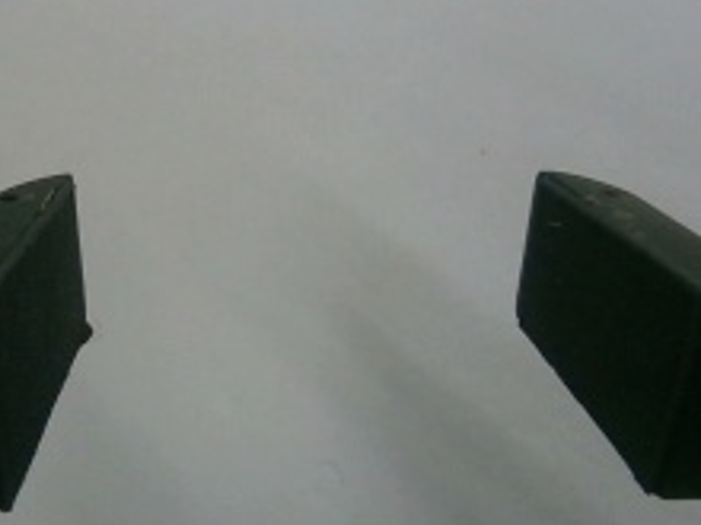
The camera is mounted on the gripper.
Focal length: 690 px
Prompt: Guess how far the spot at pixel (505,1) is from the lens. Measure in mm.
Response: approx. 205 mm

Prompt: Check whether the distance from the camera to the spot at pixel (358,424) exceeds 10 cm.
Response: yes

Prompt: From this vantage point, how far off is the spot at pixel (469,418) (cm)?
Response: approx. 15 cm

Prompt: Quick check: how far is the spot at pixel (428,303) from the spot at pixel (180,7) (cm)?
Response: approx. 14 cm

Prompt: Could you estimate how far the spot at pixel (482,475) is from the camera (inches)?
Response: approx. 6 in

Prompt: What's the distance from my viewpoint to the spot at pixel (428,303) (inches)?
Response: approx. 6 in

